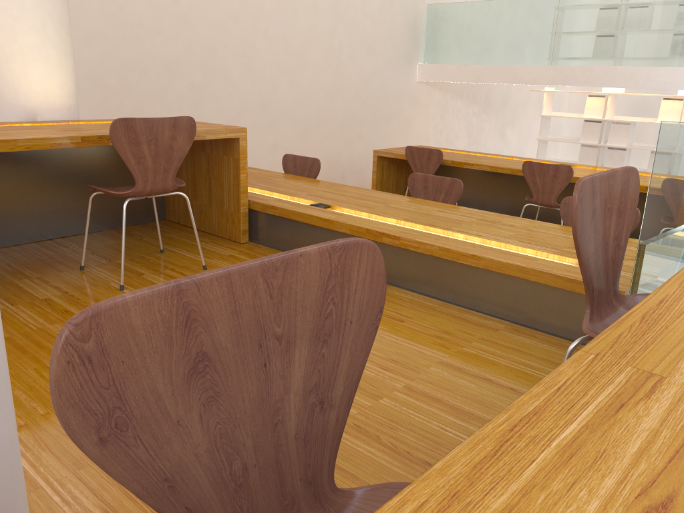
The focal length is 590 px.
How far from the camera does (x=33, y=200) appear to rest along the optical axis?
3.02 meters

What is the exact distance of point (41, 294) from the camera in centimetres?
237

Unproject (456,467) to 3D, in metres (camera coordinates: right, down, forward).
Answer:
(0.08, 0.15, 0.42)

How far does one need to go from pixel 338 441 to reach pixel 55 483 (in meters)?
0.91

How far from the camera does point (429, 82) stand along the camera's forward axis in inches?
330

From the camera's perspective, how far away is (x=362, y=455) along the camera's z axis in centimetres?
142

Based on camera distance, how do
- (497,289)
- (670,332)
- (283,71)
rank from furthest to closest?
(283,71)
(497,289)
(670,332)

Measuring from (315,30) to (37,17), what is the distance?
161 inches

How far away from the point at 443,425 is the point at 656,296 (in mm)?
886

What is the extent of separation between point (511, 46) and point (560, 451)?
7.60 meters

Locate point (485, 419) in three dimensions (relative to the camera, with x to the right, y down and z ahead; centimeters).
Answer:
(38, 44, 159)

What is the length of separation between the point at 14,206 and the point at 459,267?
2.20 meters

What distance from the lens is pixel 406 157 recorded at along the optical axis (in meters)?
5.21

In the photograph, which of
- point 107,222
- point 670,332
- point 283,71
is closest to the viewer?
point 670,332

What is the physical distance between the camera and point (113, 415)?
18.5 inches

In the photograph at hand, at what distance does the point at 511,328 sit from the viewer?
2187mm

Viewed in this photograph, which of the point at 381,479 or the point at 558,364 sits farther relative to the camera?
the point at 558,364

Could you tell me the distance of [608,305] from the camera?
52.1 inches

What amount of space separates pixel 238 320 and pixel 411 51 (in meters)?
7.94

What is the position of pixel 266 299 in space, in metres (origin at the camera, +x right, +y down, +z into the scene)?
(-0.08, 0.04, 0.59)

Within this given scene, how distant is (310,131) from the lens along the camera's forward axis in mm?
6856

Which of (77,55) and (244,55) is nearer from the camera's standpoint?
(77,55)

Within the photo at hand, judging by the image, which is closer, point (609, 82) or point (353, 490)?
point (353, 490)
